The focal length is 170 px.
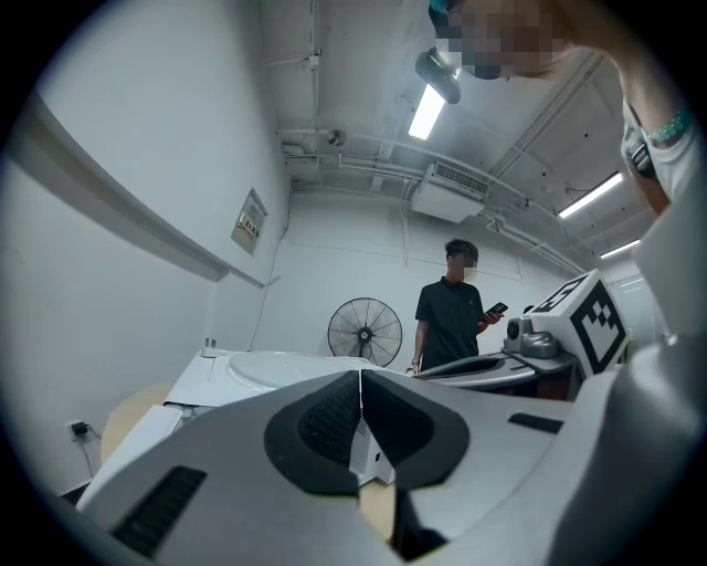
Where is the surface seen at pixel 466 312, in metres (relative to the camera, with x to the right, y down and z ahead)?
(0.704, 0.161, 0.943)

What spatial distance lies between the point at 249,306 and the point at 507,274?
4.06 metres

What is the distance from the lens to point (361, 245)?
2222 mm

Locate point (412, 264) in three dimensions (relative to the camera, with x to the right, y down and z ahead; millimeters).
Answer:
(790, -310, 2250)

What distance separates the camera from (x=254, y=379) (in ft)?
0.73

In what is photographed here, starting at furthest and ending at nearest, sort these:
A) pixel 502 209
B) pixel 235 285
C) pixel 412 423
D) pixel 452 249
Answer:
pixel 502 209 > pixel 235 285 > pixel 452 249 > pixel 412 423

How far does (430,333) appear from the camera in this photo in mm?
1007

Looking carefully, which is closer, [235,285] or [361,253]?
[235,285]

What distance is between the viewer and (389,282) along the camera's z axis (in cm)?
214.5

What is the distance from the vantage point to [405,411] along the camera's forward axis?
0.06 metres

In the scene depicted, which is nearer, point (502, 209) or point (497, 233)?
point (502, 209)

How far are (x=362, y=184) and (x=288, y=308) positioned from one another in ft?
7.04

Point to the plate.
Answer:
(276,366)

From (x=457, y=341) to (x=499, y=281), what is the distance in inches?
97.00

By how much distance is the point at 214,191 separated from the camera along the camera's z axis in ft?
2.79

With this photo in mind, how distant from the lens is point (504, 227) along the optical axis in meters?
2.08

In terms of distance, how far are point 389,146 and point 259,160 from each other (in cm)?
147.3

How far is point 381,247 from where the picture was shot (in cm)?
225.5
